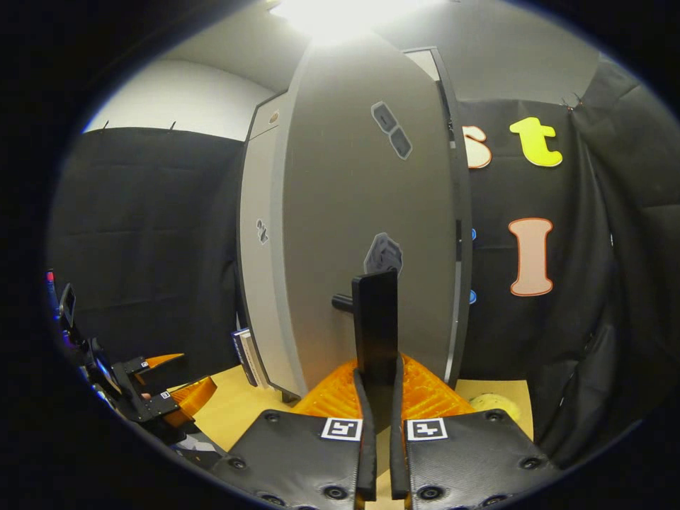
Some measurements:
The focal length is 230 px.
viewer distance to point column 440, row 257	24.6 centimetres
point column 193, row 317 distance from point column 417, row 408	156.1 centimetres
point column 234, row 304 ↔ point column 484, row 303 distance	127.5 centimetres
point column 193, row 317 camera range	120.8 centimetres
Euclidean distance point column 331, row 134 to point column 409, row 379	19.2 centimetres
